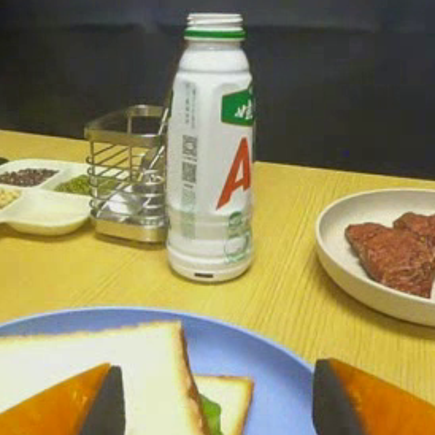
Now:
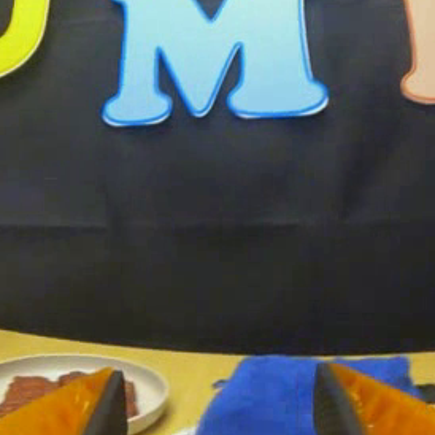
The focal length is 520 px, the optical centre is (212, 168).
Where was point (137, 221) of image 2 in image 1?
[418, 32]
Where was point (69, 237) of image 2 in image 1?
[333, 48]
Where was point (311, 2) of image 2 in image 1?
out of view
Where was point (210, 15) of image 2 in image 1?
out of view
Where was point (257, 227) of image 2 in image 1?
out of view
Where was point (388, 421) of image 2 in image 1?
on the gripper
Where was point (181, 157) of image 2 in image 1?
out of view
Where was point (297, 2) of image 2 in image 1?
out of view
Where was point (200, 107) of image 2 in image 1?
out of view
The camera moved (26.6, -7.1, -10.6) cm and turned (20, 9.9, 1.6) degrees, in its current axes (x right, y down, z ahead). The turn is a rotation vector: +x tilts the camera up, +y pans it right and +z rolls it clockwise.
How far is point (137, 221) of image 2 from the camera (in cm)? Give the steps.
Match in image 1: (418, 32)
Lens distortion: too large to triangulate
Depth by eye: about 79.1 cm
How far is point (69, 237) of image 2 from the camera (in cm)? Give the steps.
Match in image 1: (333, 48)
Lens distortion: too large to triangulate
Depth by eye: about 79.7 cm
